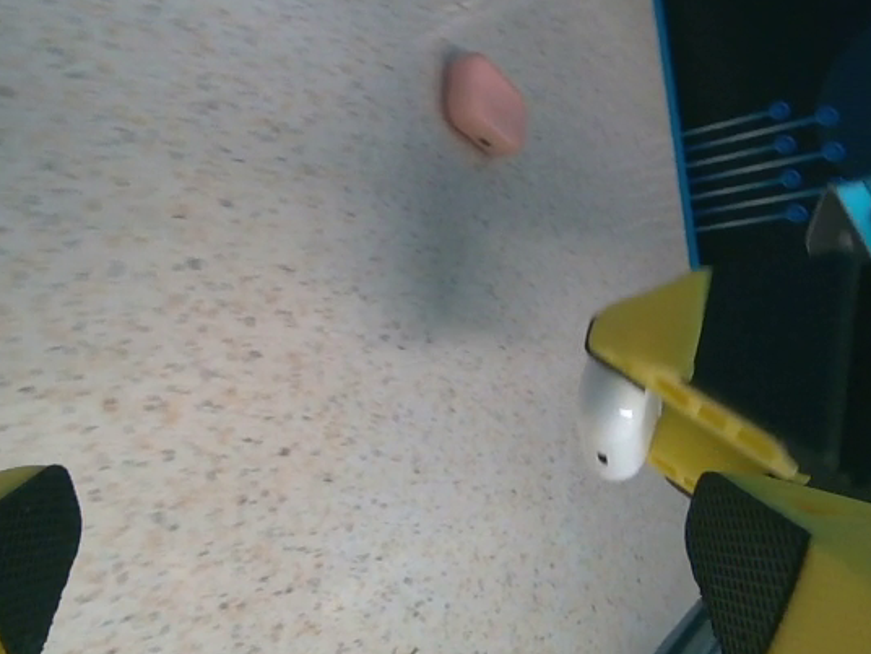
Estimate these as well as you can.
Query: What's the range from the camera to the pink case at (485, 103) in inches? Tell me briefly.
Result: The pink case at (485, 103) sits 13 inches from the camera.
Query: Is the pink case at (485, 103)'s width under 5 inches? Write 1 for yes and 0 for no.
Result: 1
